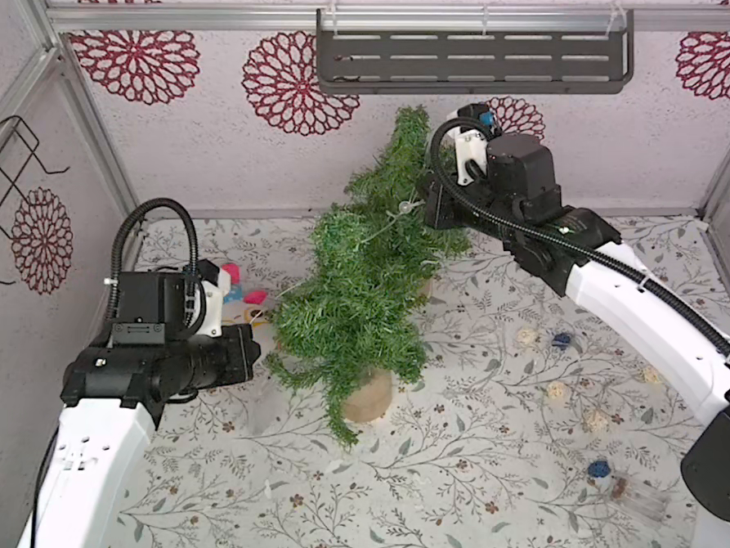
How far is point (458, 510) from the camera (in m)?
0.862
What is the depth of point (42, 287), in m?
0.973
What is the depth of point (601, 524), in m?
0.853
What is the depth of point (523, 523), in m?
0.859
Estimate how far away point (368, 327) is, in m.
0.731
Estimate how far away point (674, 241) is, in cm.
119.9
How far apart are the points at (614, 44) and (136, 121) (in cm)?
83.1
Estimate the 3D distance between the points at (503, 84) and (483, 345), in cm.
42.9
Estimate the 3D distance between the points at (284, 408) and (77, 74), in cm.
65.1
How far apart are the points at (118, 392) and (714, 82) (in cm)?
105.5
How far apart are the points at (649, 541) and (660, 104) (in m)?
0.734
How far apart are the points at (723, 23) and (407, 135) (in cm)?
55.6
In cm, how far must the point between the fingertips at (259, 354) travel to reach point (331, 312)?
11.8
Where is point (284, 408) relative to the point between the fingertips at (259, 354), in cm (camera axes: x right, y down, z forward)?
-0.2, 11.0, 17.9
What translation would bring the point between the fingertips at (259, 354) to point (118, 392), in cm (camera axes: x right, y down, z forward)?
-6.1, -0.4, -26.6
